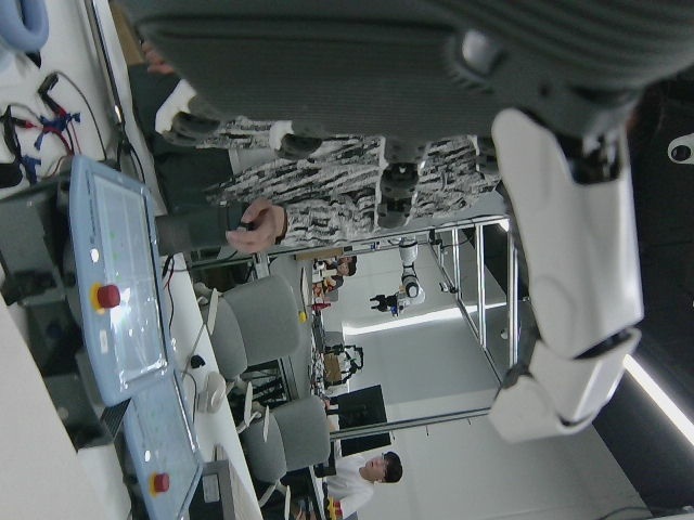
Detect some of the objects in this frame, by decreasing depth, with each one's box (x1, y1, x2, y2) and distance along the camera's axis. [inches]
- gray office chair: [210, 276, 301, 380], 82.2 in
- blue foam ring: [0, 0, 49, 52], 21.5 in

